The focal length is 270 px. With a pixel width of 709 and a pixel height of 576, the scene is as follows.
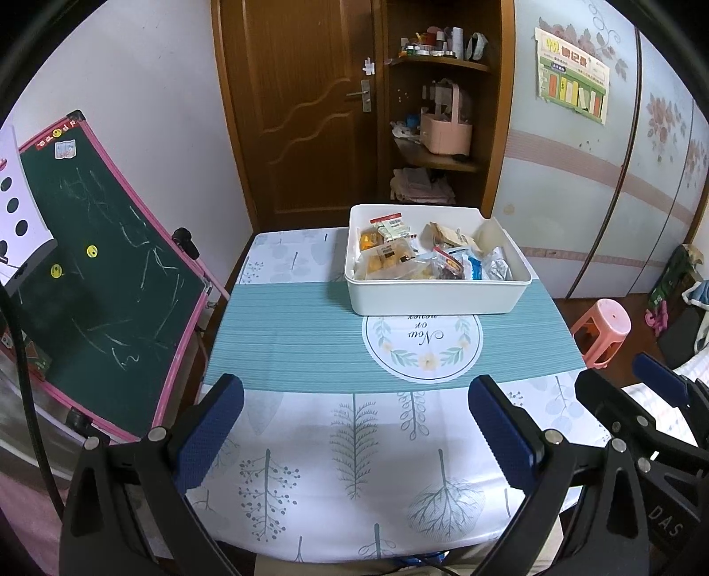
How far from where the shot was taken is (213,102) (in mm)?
1015

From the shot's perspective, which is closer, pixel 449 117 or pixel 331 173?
pixel 449 117

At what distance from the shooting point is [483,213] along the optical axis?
37.37 inches

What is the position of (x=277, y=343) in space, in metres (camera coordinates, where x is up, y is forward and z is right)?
(-0.071, 0.429, -0.122)

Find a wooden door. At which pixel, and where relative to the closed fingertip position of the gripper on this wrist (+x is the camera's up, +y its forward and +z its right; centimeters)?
(306, 111), offset (105.9, 107.9, -24.9)

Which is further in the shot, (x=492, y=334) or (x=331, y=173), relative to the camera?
(x=331, y=173)

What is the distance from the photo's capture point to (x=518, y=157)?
772 millimetres

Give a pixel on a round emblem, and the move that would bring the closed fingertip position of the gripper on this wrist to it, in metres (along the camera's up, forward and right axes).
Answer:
(423, 344), offset (-0.035, 0.283, 0.112)

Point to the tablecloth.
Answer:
(355, 443)

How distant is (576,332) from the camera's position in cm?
101.5

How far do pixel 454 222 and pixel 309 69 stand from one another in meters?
1.209

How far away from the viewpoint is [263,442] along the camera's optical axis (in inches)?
12.36

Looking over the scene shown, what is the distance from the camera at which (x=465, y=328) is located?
0.428 metres

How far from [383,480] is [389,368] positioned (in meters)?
0.163

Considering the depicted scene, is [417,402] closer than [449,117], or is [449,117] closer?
[417,402]

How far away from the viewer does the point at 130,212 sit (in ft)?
1.575

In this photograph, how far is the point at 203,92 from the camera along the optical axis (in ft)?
2.961

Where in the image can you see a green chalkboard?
[89, 275]

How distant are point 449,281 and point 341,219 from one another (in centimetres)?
144.0

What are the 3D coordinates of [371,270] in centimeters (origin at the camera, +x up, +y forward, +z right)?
(4.8, 43.7, 3.1)

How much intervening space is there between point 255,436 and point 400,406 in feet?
0.666

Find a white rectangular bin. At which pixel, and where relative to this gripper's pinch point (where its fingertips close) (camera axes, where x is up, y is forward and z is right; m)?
(437, 300), offset (0.033, 0.283, 0.133)
